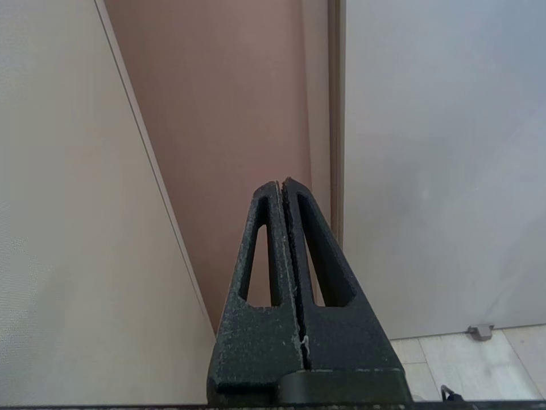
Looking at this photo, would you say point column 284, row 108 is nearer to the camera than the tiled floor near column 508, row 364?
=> yes
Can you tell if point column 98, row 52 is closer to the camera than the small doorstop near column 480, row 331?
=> yes
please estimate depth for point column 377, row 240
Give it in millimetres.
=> Depth: 697 mm.
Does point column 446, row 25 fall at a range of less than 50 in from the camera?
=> yes
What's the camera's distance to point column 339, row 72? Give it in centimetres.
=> 53.0 cm.
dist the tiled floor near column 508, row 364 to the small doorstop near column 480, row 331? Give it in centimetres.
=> Close to 8.0 cm.
